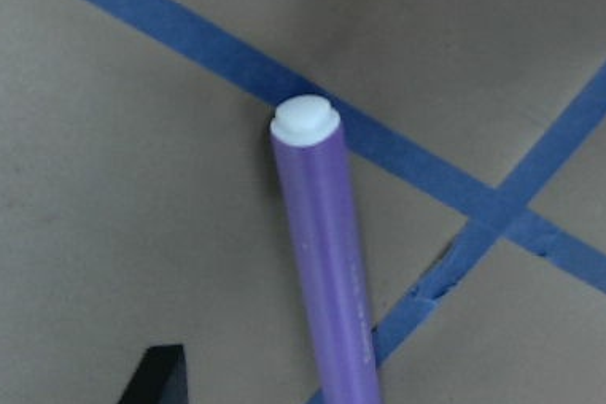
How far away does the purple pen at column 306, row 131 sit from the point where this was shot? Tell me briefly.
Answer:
16.0cm.
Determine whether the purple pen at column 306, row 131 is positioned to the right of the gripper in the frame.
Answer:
nope
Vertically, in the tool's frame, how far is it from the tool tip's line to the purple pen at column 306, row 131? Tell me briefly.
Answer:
4.9cm up in the tool frame.
